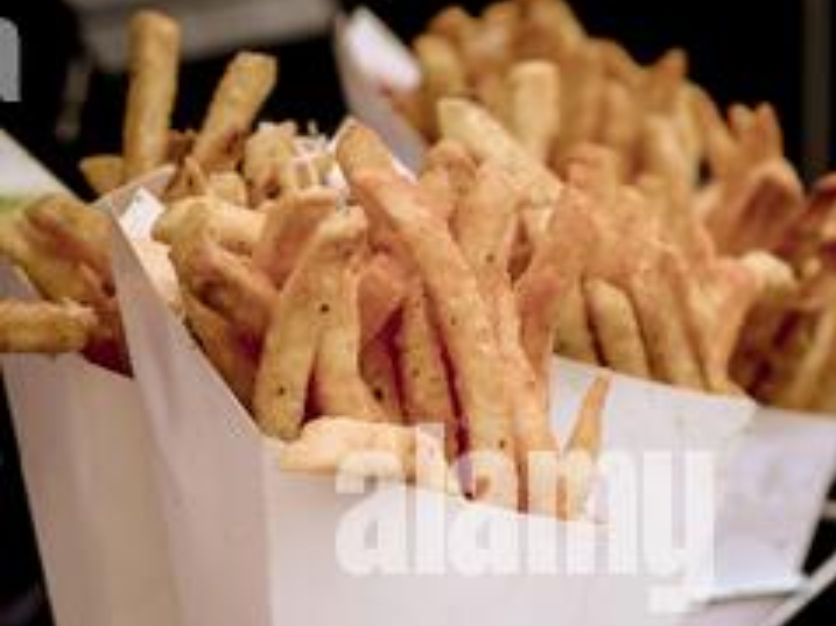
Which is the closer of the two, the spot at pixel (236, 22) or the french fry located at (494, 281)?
For the spot at pixel (236, 22) versus the french fry located at (494, 281), closer to the camera is the french fry located at (494, 281).

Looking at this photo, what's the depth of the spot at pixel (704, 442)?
The distance from the camera to the spot at pixel (704, 442) is 95.4 centimetres.

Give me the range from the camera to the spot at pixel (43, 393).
The spot at pixel (43, 393) lies at roughly 91.2 centimetres from the camera.

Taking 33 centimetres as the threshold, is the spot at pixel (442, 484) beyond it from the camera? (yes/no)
Yes.

